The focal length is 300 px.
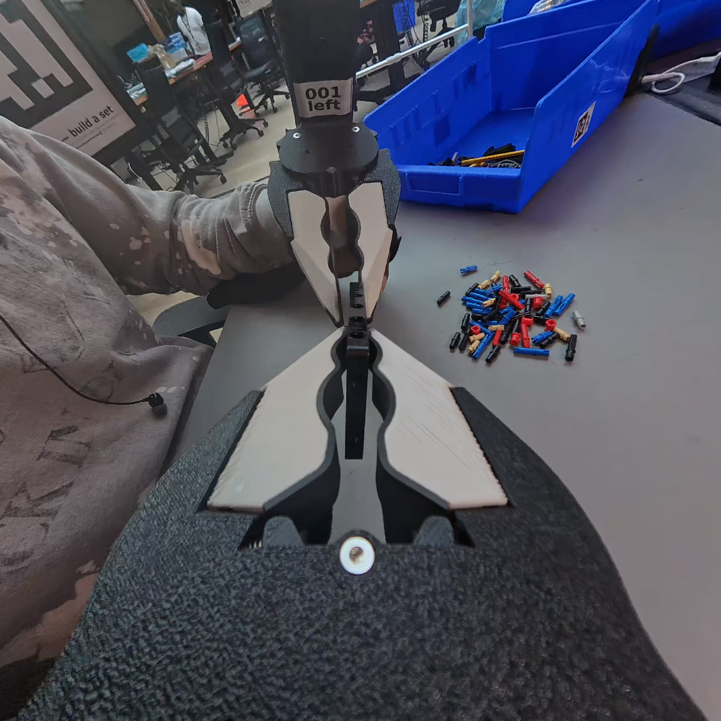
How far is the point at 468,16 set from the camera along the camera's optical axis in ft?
5.75

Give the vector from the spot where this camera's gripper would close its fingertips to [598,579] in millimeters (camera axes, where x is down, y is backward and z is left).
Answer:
(52, 100, -41)

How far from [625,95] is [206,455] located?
0.63m

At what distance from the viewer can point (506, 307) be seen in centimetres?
25.7

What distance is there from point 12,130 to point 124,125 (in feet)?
1.40

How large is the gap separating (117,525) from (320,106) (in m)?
0.35

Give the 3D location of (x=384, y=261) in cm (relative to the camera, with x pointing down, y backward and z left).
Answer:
(-6.4, -19.7, -1.6)

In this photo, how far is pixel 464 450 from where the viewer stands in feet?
0.25

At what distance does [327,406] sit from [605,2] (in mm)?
588

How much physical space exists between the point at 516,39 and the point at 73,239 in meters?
0.62

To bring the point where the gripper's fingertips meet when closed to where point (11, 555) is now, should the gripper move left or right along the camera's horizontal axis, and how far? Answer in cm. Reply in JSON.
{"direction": "left", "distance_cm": 21.7}

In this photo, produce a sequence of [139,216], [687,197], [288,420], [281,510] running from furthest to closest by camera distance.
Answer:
[139,216] > [687,197] > [288,420] > [281,510]

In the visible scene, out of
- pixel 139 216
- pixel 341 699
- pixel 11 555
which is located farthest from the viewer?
pixel 139 216

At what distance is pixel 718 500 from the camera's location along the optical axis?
6.00 inches

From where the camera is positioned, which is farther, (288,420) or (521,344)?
(521,344)

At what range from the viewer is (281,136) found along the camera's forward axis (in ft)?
11.81

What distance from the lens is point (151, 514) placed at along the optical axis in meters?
0.06

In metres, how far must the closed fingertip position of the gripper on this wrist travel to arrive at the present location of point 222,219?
0.29

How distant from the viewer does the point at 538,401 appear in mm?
209

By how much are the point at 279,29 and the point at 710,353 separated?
318 mm

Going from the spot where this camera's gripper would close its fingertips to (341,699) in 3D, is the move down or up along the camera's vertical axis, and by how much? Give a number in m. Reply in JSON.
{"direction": "down", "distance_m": 0.057}

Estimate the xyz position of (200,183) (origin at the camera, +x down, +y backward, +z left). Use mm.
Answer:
(-2004, -3432, 1813)

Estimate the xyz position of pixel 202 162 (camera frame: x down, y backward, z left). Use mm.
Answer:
(-2280, -3482, 1813)

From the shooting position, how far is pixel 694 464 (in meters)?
0.16

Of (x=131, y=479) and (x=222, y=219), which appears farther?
(x=222, y=219)

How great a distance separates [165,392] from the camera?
31.4 centimetres

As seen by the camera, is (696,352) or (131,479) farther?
(131,479)
